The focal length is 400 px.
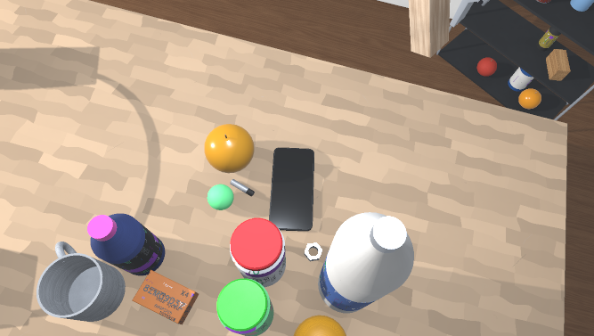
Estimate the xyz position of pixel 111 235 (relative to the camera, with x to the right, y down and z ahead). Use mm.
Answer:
(-229, 84, 509)

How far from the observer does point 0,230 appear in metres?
0.666

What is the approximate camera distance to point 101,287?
21.82 inches

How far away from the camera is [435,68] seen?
1661 mm

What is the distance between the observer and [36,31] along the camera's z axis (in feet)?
2.731

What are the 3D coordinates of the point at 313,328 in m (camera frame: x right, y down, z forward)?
(0.023, 0.218, 0.547)

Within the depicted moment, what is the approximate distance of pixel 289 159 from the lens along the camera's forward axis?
71.6 centimetres

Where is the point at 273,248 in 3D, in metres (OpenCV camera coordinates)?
(-0.029, 0.102, 0.513)

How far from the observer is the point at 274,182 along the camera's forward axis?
698mm

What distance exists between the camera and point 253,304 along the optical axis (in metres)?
0.480

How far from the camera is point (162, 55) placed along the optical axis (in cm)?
81.4

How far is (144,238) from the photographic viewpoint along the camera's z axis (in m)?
0.564

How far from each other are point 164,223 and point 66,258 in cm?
14.8

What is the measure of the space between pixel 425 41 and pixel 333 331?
15.62 inches

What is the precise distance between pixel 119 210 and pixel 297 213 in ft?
0.969
